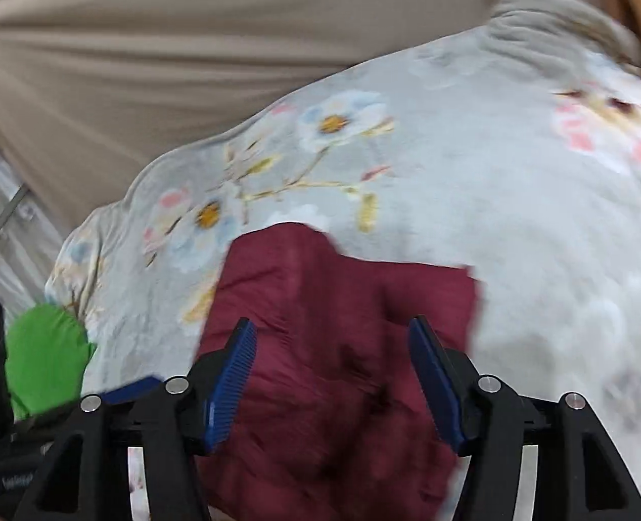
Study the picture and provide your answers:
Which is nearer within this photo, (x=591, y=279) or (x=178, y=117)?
(x=591, y=279)

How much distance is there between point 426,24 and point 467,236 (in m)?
0.431

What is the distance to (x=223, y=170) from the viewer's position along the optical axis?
733 millimetres

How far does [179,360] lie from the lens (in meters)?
0.526

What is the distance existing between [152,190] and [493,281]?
33.41 inches

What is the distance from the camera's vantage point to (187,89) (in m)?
0.553

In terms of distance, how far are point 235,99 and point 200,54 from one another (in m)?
0.134

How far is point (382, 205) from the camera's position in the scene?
456 mm

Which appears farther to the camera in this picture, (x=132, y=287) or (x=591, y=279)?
(x=132, y=287)

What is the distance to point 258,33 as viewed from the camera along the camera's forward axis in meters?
0.468

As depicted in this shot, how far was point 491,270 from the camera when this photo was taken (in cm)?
32.9

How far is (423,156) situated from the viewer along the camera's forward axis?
17.85 inches

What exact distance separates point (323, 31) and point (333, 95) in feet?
0.531

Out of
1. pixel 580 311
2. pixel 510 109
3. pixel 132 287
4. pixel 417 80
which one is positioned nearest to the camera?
pixel 580 311

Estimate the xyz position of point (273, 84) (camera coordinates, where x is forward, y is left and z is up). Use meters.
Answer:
(0.579, 0.101, 0.364)

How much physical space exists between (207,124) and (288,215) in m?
0.336

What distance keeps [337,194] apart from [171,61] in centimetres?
44.4

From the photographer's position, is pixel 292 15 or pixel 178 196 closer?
pixel 292 15

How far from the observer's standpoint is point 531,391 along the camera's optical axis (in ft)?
0.801

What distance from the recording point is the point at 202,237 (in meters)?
0.667

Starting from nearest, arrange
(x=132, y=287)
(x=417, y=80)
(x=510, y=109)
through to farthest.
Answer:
(x=510, y=109) < (x=417, y=80) < (x=132, y=287)

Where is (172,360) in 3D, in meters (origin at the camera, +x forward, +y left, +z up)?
(0.535, 0.285, -0.192)

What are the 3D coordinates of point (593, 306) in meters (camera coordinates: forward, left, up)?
(0.244, -0.295, -0.054)
